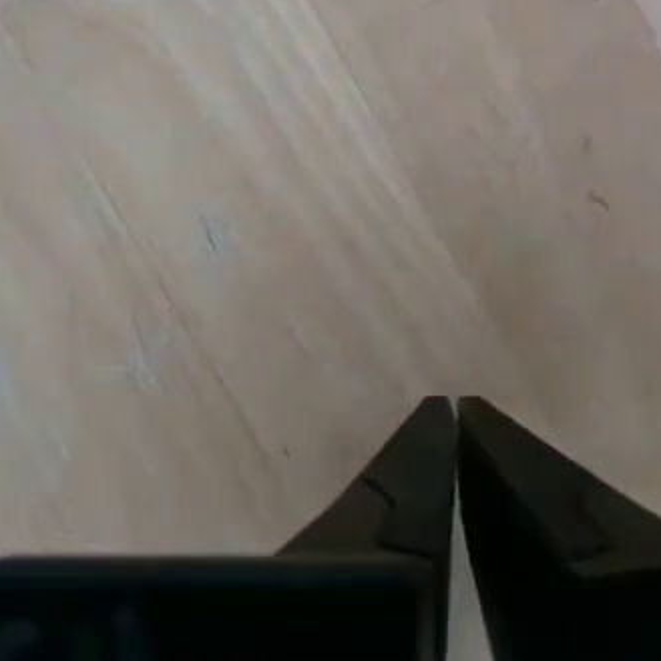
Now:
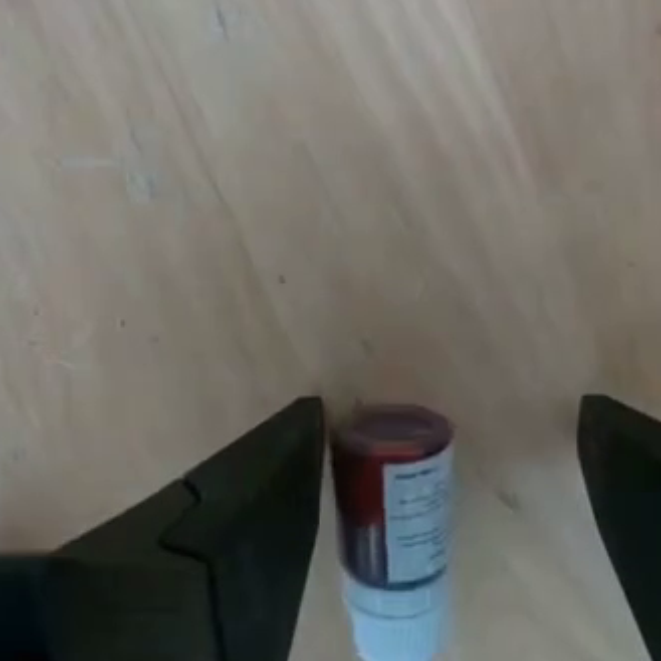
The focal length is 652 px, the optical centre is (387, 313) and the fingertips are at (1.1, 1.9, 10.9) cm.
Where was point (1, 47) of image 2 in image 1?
[24, 278]
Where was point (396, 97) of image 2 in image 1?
[368, 278]
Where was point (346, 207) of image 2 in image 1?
[336, 382]
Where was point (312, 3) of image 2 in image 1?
[285, 209]
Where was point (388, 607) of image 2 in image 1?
out of view
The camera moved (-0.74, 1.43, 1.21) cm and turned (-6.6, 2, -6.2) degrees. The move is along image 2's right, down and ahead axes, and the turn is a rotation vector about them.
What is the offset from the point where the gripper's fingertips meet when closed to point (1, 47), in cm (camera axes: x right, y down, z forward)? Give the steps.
Same point in image 1: (24, 278)
Lens distortion: small
Without the rotation = (24, 278) rotated by (6.6, -2, 6.2) degrees = (-2, 158)
Parallax in y = 158 − 47 = 111 px
Pixels from centre = 158 − 313 = -155 px
Depth = (focal length × move down − pixels from centre × move ahead) / parallax = (652 × 1.43 − (-155) × 1.21) / 111 = (932.36 − (-187.55)) / 111 = 1119.91 / 111 = 10.1 cm
Right of the camera = (x − centre x) × depth / focal length = (1 − 387) × 10.1 / 652 = -6.0 cm
Down from the camera = (y − centre y) × depth / focal length = (47 − 313) × 10.1 / 652 = -4.1 cm
Offset = (right, down, depth) − fingertips = (-6.0, -4.1, 10.1) − (1.1, 1.9, 10.9) = (-7.1, -6.0, -0.8) cm
Would the fingertips close on that exact spot? no
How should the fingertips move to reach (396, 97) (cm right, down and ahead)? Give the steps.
Same point in image 1: (368, 278)
Lens distortion: small
Without the rotation = (368, 278) rotated by (6.6, -2, 6.2) degrees = (353, 199)
Parallax in y = 199 − 97 = 102 px
Pixels from centre = 199 − 313 = -114 px
Depth = (focal length × move down − pixels from centre × move ahead) / parallax = (652 × 1.43 − (-114) × 1.21) / 102 = (932.36 − (-137.94)) / 102 = 1070.3 / 102 = 10.5 cm
Right of the camera = (x − centre x) × depth / focal length = (396 − 387) × 10.5 / 652 = 0.1 cm
Down from the camera = (y − centre y) × depth / focal length = (97 − 313) × 10.5 / 652 = -3.5 cm
Offset = (right, down, depth) − fingertips = (0.1, -3.5, 10.5) − (1.1, 1.9, 10.9) = (-1.0, -5.4, -0.4) cm
Would the fingertips close on that exact spot? no
